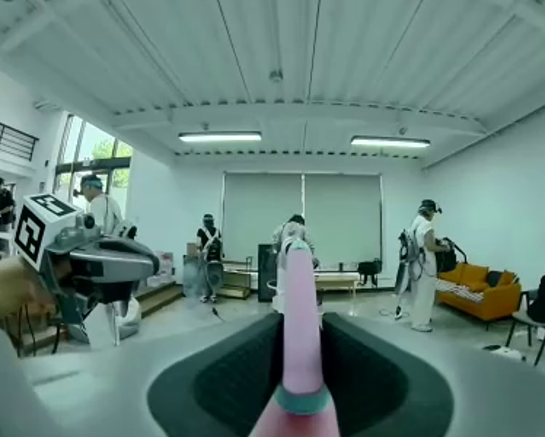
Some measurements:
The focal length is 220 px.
How far back from the lens is point (241, 61)?
2.00 metres
what is distance between point (351, 75) and point (162, 158)
4.19 metres
What's the z-distance of point (446, 335) from the camera?
2.17 metres
Which of these is closer to the viewer: point (493, 111) or point (174, 188)?
Point (493, 111)
Point (162, 158) is how far from the camera?
4.60 metres
What is the distance between the camera and point (416, 120)?
2.54 metres
Estimate the camera's range to point (351, 75).
2.04 metres
